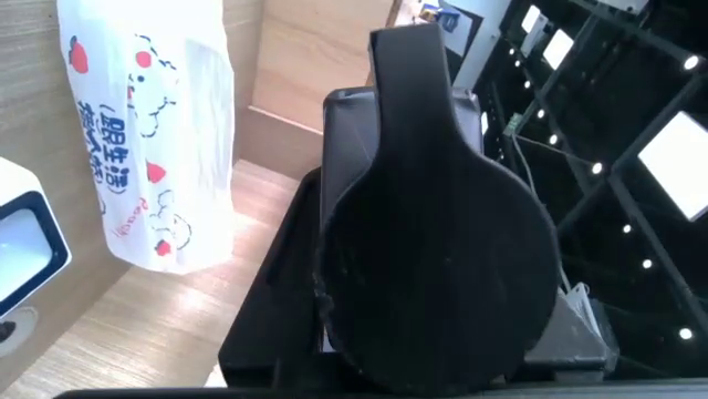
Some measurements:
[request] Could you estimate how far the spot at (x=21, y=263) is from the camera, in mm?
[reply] 299 mm
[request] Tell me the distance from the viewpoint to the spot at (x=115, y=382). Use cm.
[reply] 43.2 cm
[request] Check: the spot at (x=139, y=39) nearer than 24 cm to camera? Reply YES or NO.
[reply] NO
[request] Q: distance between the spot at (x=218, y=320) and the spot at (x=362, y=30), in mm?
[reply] 575 mm
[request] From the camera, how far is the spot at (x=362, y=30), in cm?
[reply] 70.0 cm
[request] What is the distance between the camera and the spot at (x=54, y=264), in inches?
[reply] 13.0 in
